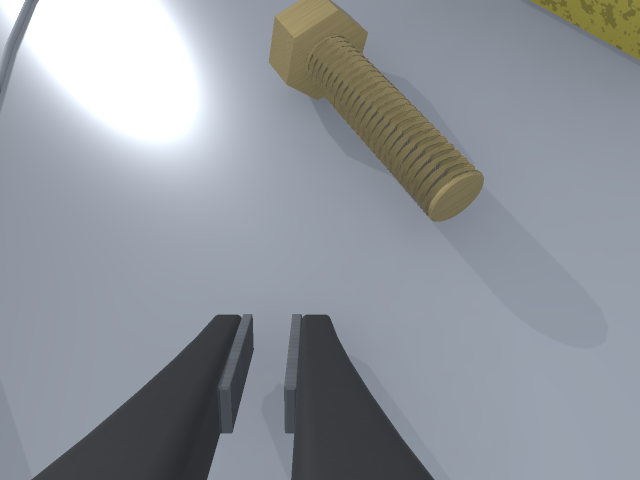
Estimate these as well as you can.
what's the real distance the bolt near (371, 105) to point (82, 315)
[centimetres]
Approximately 10.1 cm
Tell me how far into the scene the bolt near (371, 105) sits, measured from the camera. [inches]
Approximately 4.8 in
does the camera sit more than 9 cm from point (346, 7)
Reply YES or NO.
YES
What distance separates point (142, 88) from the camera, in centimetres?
Approximately 18.0 cm
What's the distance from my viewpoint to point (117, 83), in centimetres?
Approximately 18.5 cm
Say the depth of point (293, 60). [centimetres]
Approximately 13.9 cm
